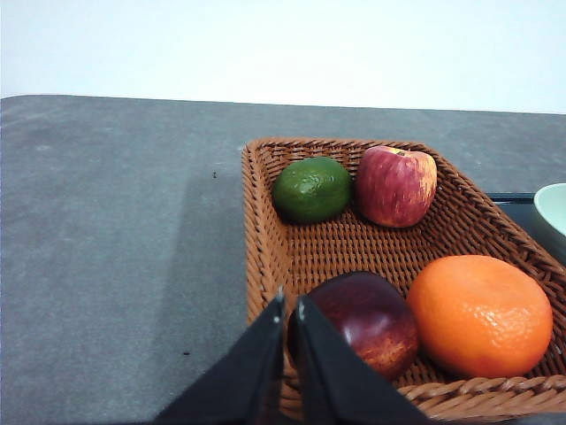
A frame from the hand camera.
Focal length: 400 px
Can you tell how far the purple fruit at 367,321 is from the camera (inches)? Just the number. 7.8
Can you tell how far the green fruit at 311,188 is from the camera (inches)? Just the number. 13.4
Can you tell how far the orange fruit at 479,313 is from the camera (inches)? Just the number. 8.3
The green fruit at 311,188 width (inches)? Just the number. 2.9
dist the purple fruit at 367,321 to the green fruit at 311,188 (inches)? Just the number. 6.3
